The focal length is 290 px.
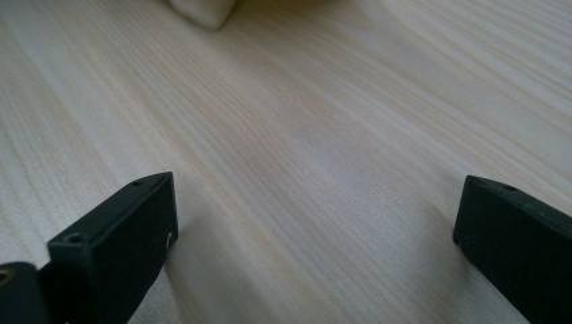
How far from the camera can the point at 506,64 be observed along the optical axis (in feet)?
0.43

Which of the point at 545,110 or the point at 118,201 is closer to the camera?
the point at 118,201

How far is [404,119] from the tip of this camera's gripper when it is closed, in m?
0.05

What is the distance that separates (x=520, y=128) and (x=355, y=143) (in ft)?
0.22

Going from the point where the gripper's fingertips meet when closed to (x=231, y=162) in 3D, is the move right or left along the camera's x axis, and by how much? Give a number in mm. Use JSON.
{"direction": "left", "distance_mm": 29}

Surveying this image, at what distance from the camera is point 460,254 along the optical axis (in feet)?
0.31

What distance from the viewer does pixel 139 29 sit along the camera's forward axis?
0.480ft

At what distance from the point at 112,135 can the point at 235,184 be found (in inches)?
2.18

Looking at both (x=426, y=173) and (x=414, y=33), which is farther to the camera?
(x=414, y=33)

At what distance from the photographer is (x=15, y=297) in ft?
0.14

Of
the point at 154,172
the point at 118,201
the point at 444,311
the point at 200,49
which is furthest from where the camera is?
the point at 200,49

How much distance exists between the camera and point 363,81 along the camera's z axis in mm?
128

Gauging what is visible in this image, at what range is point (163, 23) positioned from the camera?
0.485 feet

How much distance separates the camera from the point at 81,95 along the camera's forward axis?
0.417 feet

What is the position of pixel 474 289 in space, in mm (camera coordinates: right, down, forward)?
(58, 39, 89)

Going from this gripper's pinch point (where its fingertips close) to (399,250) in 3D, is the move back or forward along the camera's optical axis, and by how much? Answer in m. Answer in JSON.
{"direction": "back", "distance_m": 0.018}

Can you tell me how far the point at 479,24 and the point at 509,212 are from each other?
0.12 meters

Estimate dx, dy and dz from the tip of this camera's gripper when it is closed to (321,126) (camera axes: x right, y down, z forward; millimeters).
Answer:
(6, -21, 5)

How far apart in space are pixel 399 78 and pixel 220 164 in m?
0.09

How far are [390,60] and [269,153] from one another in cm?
7.3

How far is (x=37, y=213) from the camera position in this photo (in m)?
0.10

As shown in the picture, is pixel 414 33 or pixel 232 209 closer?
pixel 232 209

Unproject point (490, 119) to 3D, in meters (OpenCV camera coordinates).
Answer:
(0.083, -0.017, 0.118)

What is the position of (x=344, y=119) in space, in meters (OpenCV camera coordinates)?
(0.024, -0.017, 0.119)

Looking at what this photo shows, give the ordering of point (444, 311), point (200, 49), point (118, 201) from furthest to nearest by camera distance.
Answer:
point (200, 49)
point (444, 311)
point (118, 201)

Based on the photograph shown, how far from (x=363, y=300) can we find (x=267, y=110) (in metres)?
0.08

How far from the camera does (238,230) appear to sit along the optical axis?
3.88 inches
